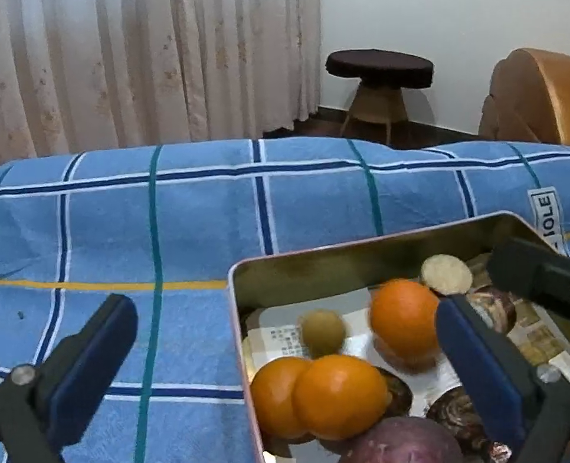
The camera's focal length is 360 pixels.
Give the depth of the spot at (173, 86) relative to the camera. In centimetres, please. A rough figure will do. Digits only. 117
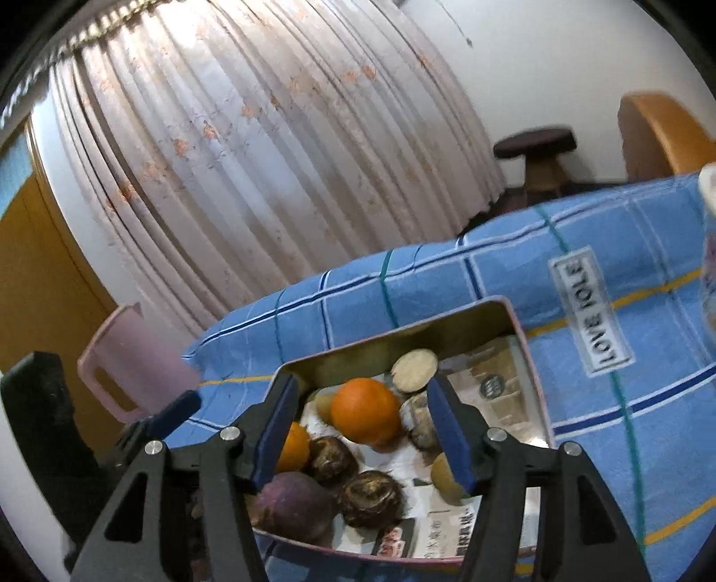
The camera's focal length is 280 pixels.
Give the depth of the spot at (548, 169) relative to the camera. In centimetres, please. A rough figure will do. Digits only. 128
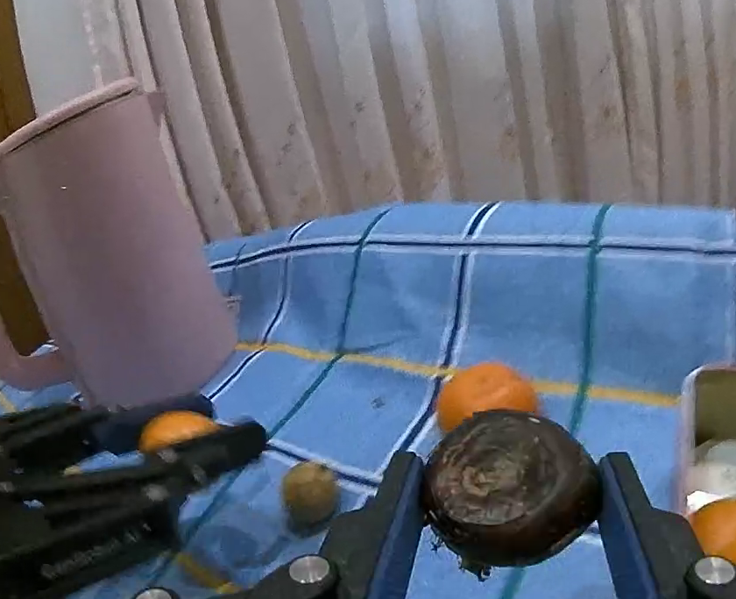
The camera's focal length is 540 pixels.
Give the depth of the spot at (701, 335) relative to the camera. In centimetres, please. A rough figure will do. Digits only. 22
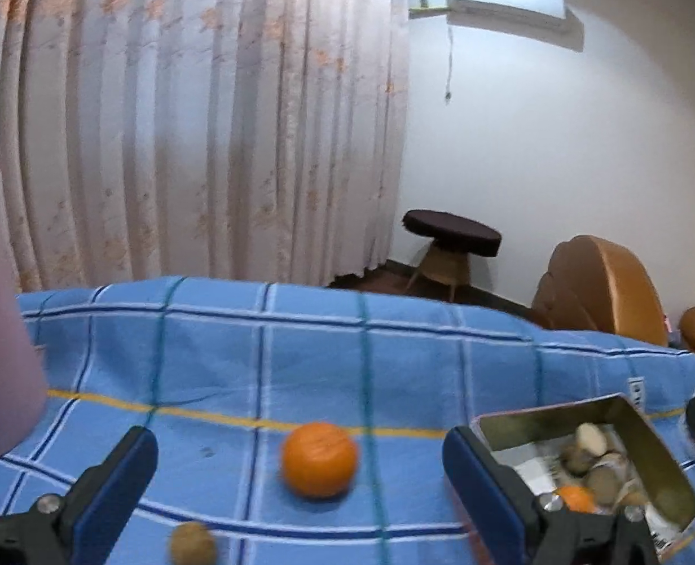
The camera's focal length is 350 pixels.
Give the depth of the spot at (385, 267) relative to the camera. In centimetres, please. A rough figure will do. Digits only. 259
